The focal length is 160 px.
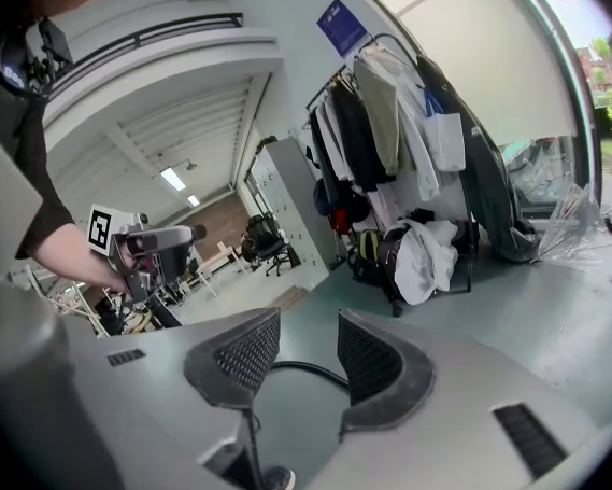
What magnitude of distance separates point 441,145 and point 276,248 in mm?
2896

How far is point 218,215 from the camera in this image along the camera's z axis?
5339 mm

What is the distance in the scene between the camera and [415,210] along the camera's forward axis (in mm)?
1197

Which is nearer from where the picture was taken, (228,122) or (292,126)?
(292,126)

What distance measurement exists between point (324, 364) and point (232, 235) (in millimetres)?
5502

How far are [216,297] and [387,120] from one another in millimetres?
4329

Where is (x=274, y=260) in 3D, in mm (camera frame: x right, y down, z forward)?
(-662, 322, 3445)

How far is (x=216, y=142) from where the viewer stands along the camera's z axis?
9.153 ft

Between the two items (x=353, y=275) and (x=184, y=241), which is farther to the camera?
(x=353, y=275)

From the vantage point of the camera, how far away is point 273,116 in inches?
74.92

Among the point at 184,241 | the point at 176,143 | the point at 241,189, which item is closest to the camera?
the point at 184,241

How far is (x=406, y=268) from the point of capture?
80.7 centimetres

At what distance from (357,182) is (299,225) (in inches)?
49.61

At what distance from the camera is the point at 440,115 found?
47.0cm

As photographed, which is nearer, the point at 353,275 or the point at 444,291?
the point at 444,291

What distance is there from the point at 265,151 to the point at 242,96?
1.248 m

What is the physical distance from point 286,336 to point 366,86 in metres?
1.648

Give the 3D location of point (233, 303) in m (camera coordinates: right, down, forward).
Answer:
(-1.379, 1.127, 2.950)

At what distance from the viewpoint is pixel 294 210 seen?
6.609 ft

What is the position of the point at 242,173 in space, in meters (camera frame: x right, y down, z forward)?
(-2.077, -2.278, 4.841)

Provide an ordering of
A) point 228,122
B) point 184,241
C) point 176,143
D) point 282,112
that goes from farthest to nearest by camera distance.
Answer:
point 228,122, point 176,143, point 282,112, point 184,241

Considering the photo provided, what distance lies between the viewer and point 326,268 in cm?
218.9

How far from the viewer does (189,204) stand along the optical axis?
4.413 meters
